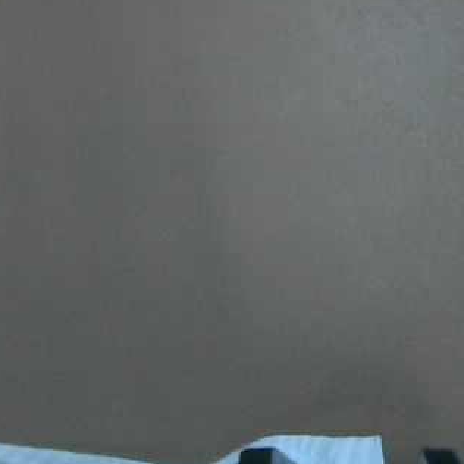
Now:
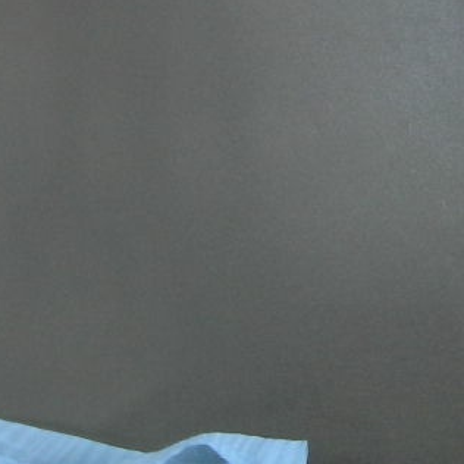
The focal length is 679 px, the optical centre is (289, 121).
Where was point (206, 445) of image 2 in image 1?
[273, 449]
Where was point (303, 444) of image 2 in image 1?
[376, 439]
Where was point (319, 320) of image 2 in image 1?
[374, 307]
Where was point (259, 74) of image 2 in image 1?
[279, 57]
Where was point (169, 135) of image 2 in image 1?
[190, 127]
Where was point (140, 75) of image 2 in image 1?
[152, 68]
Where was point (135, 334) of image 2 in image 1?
[173, 339]
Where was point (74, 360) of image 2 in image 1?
[106, 374]
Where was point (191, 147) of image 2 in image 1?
[215, 137]
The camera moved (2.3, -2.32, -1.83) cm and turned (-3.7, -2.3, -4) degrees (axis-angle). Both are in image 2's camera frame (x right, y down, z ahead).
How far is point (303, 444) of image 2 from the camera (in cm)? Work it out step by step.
In image 1: (376, 439)
Lens distortion: small
Without the rotation = (376, 439) rotated by (3.7, 2.3, 4) degrees = (381, 395)
Parallax in x = 381 - 303 = 78 px
Pixels from centre = 381 - 289 = 92 px
Depth = (focal length × move right - pixels from centre × move ahead) / parallax = (679 × 2.3 - 92 × (-1.83)) / 78 = (1561.7 - (-168.36)) / 78 = 1730.06 / 78 = 22.2 cm
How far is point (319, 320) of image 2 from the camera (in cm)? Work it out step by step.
In image 1: (374, 307)
Lens distortion: small
Without the rotation = (374, 307) rotated by (3.7, 2.3, 4) degrees = (389, 268)
Parallax in x = 389 - 319 = 70 px
Pixels from centre = 389 - 289 = 100 px
Depth = (focal length × move right - pixels from centre × move ahead) / parallax = (679 × 2.3 - 100 × (-1.83)) / 70 = (1561.7 - (-183)) / 70 = 1744.7 / 70 = 24.9 cm
